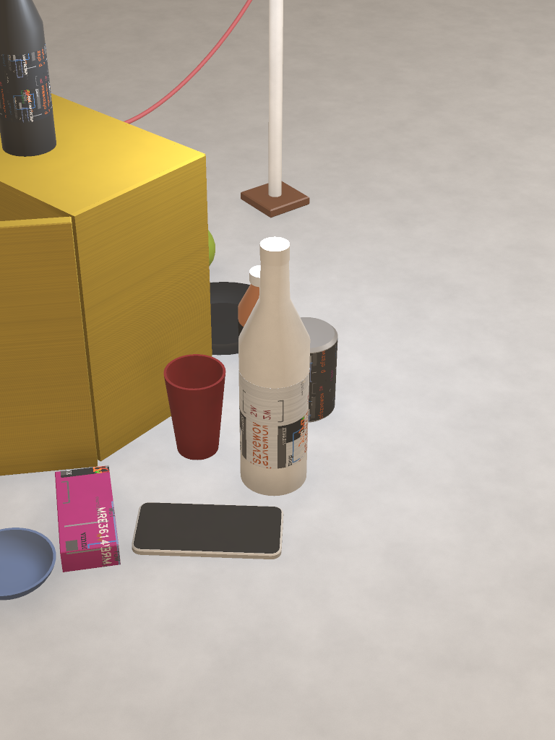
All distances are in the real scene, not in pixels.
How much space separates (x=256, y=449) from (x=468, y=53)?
145.6 cm

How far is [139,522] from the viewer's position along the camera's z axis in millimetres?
1254

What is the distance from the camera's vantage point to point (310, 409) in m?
1.395

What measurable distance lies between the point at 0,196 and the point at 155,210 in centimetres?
43.2

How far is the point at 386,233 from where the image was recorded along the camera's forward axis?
1.801m

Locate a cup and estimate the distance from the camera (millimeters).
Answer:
(196, 404), 1295 millimeters

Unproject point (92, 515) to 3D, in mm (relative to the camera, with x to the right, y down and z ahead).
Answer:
(-197, 155, 1232)

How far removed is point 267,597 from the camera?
1177 millimetres

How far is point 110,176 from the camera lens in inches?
48.73

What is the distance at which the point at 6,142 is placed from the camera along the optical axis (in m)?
1.274

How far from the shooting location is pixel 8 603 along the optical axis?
1.168 meters

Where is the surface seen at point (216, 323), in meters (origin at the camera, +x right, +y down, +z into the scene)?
(-0.083, -0.064, 1.582)

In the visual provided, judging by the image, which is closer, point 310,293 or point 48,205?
point 48,205

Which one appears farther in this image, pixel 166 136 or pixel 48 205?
pixel 166 136

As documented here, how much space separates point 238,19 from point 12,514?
0.802 meters

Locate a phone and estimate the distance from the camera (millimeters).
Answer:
[208, 530], 1244 millimeters

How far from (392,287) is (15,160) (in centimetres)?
61.4

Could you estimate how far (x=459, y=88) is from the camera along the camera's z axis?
2281 millimetres

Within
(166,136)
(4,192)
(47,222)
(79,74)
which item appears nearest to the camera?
(47,222)
